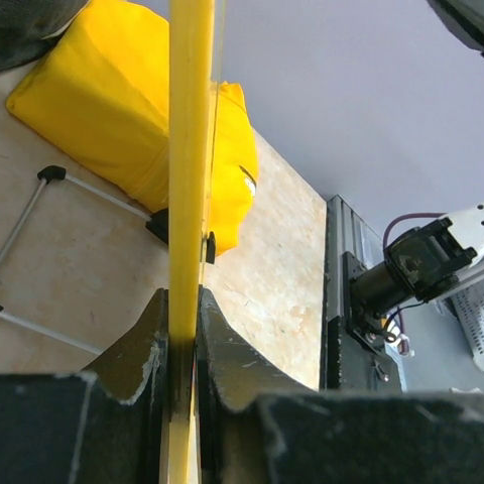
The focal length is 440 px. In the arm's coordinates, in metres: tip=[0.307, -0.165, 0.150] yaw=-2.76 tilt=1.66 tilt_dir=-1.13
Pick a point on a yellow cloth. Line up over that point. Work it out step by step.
Yellow cloth: at (90, 98)
Spot straight below the gripper: (29, 438)
Offset right in the picture ≈ -0.036 m (measured in the arm's xy plane; from this camera angle, the point appears right of the landing spot)
Offset up in the picture ≈ 0.257 m
Picture right, in the arm's axes = (cos(yaw), sin(yaw)) = (cos(-2.76), sin(-2.76)) = (-0.928, -0.372)
Picture up, in the arm's axes = (-sin(yaw), cos(yaw)) = (0.372, -0.928)
Move = offset right · picture right + offset up · picture up = -0.036 · (-0.928, -0.372) + 0.257 · (0.372, -0.928) = (0.129, -0.225) m
Target = tip + move = (0.307, -0.165) + (0.129, -0.225) = (0.436, -0.390) m
Distance to move = √(0.129² + (-0.225)²) = 0.259 m
Already lined up (within 0.02 m)? 0.259 ≥ 0.02, so no
